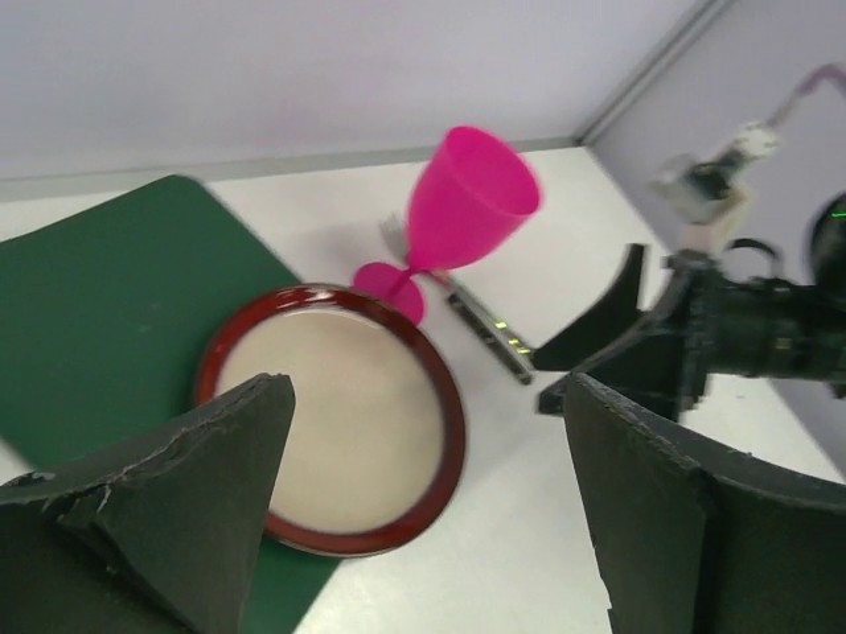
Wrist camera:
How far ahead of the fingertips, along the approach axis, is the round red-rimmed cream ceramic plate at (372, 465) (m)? 0.075
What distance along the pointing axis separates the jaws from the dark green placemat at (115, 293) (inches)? 6.0
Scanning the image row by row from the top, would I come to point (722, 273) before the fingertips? yes
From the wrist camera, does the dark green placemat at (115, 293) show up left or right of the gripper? left
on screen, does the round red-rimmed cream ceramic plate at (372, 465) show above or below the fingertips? below
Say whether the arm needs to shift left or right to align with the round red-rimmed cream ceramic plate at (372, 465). left
